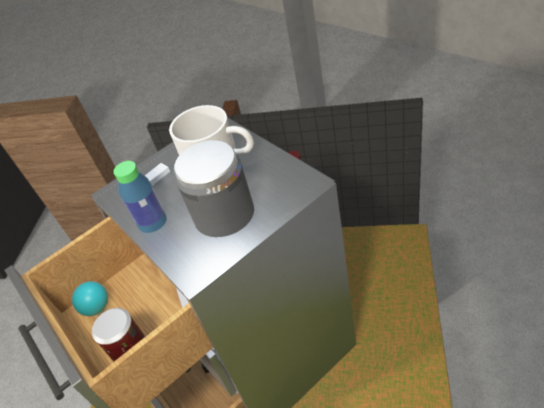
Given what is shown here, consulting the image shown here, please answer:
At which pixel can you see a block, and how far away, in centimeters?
(157,173), 79.8 centimeters

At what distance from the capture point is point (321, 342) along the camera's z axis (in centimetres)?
94.3

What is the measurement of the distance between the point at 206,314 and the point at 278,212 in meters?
0.170

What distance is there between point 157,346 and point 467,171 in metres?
2.223

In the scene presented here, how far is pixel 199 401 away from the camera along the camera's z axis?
3.338ft

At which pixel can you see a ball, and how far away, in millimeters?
(89,298), 792 millimeters

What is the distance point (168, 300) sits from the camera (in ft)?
2.701

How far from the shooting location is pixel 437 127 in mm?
2816

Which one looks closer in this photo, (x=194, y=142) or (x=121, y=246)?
(x=194, y=142)

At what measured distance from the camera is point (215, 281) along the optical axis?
0.647 meters

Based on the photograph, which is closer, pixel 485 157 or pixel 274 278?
pixel 274 278

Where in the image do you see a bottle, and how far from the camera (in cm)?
[139, 197], 67.7 cm

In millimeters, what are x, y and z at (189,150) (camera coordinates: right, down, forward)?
(-110, -71, 664)

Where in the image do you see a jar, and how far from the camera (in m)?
[214,188], 0.627 m

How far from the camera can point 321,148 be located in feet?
4.666

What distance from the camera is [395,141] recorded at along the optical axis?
1.378 meters

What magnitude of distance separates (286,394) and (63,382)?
1545 mm

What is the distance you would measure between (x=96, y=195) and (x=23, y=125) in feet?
4.923

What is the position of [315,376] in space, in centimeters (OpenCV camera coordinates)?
(8.7, 34.4, 99.8)

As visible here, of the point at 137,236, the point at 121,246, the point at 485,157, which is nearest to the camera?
the point at 137,236

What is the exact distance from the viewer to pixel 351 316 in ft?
3.201
